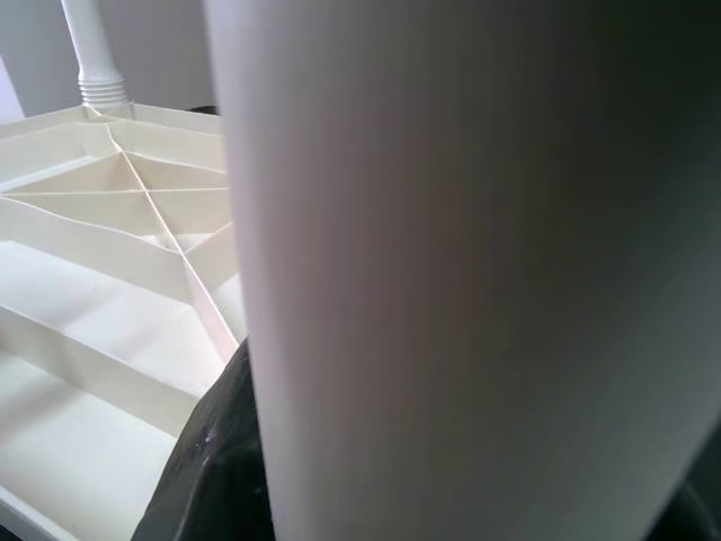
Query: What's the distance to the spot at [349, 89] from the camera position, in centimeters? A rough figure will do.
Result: About 4 cm.
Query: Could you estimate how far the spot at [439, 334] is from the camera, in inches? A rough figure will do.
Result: About 2 in.
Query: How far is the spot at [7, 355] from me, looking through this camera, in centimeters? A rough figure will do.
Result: About 21 cm.
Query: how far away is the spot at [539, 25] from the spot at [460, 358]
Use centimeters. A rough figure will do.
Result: About 3 cm.
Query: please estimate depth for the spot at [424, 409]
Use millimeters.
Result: About 53 mm.
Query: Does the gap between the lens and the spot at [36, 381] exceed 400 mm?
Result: No.
